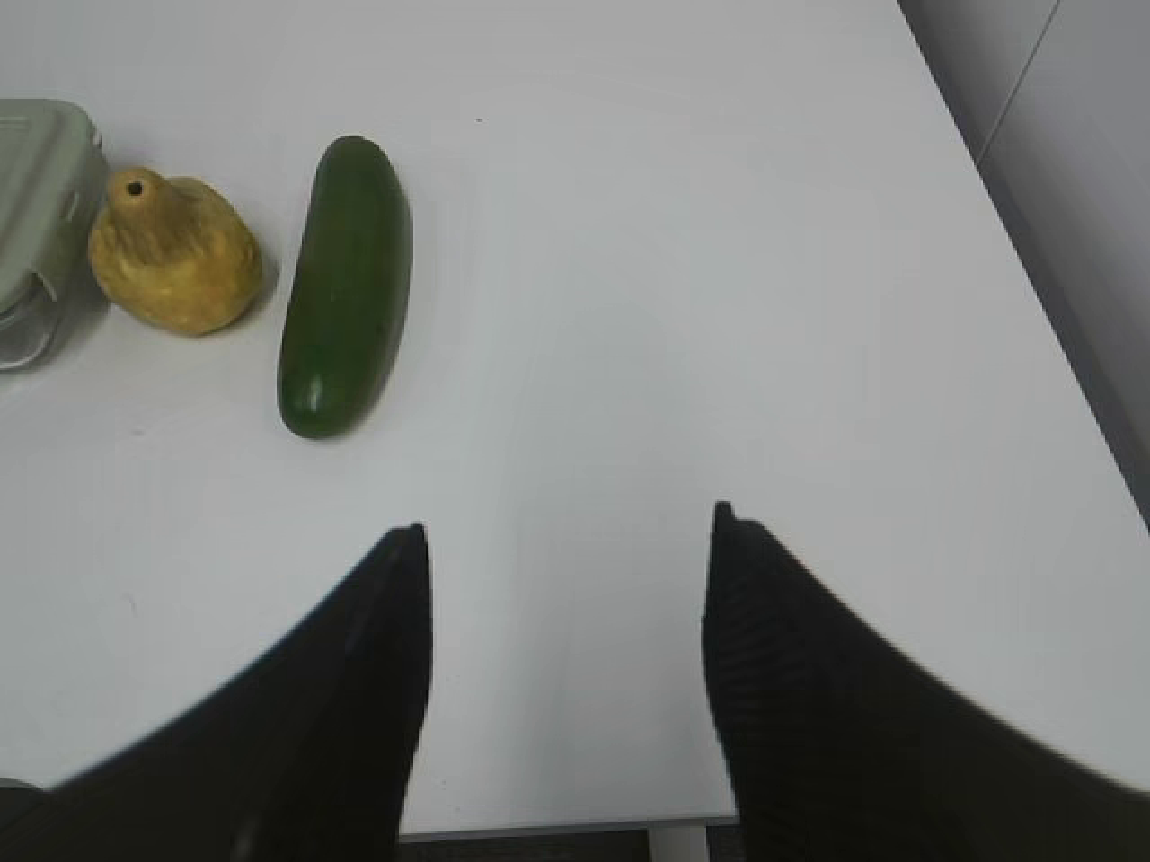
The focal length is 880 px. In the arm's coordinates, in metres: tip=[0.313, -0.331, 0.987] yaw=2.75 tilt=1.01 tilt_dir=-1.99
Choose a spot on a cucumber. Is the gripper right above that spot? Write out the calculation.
Cucumber: pixel (345, 284)
Where the gripper would land: (531, 829)
Gap right in the picture ≈ -0.088 m
Gap up in the picture ≈ 0.221 m
Picture right, in the arm's axes = (cos(yaw), sin(yaw)) = (cos(2.75), sin(2.75)) = (-0.924, 0.382)
Picture up, in the arm's axes = (-sin(yaw), cos(yaw)) = (-0.382, -0.924)
Move = gap right × picture right + gap up × picture up = -0.088 × (-0.924, 0.382) + 0.221 × (-0.382, -0.924) = (-0.003, -0.238) m
New position = tip + move = (0.313, -0.331) + (-0.003, -0.238) = (0.310, -0.569) m
Distance to move = √((-0.003)² + (-0.238)²) = 0.238 m
Lined up (within 0.02 m)? 0.238 ≥ 0.02, so no
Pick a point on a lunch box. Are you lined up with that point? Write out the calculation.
Lunch box: pixel (40, 198)
Where the gripper would land: (531, 829)
Gap right in the picture ≈ -0.221 m
Gap up in the picture ≈ 0.250 m
Picture right, in the arm's axes = (cos(yaw), sin(yaw)) = (cos(2.75), sin(2.75)) = (-0.924, 0.382)
Picture up, in the arm's axes = (-sin(yaw), cos(yaw)) = (-0.382, -0.924)
Move = gap right × picture right + gap up × picture up = -0.221 × (-0.924, 0.382) + 0.250 × (-0.382, -0.924) = (0.109, -0.315) m
New position = tip + move = (0.313, -0.331) + (0.109, -0.315) = (0.422, -0.646) m
Distance to move = √(0.109² + (-0.315)²) = 0.333 m
Lined up (within 0.02 m)? 0.333 ≥ 0.02, so no
